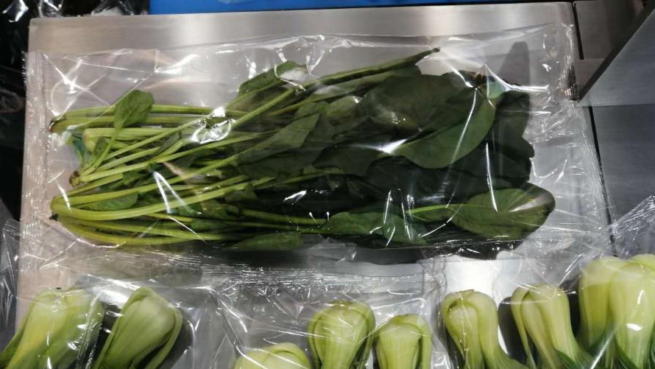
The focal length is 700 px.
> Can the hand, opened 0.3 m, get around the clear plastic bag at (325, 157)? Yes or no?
Yes.
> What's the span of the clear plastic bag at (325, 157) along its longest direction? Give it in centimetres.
About 45.0 cm.
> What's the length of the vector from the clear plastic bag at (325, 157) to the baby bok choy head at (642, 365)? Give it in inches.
About 11.5 in.
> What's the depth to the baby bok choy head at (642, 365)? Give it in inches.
About 21.3 in.
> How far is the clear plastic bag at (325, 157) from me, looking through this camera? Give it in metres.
About 0.543 m.
